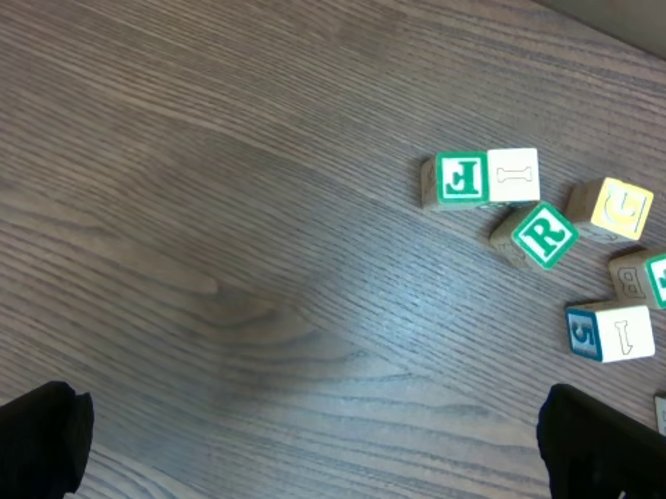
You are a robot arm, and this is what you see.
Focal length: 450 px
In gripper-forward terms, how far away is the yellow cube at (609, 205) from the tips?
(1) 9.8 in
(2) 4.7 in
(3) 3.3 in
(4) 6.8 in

(4) 6.8 in

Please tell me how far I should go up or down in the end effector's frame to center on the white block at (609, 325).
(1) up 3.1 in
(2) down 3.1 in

(2) down 3.1 in

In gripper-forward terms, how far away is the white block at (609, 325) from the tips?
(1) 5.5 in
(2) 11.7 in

(1) 5.5 in

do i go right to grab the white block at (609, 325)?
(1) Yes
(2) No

(1) Yes

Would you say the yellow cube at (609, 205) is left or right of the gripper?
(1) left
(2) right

(2) right

